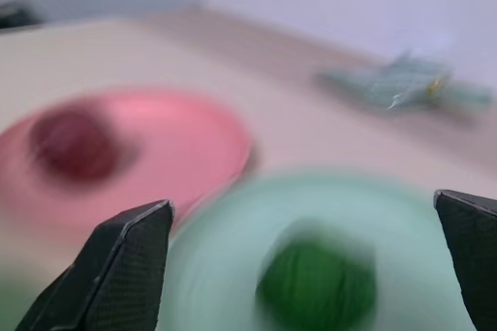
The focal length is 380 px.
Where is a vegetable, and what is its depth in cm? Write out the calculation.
Location: (317, 287)
Edge pixels: (265, 269), (372, 309)
Apparent size = sqrt((372 - 265)**2 + (309 - 269)**2) = 114 px
Physical size ~ 5.6 cm
Distance from the camera = focal length * physical size / apparent size = 380 * 5.6 / 114 = 18.7 cm
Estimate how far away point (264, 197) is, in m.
0.262
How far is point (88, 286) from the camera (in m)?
0.061
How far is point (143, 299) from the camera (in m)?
0.079
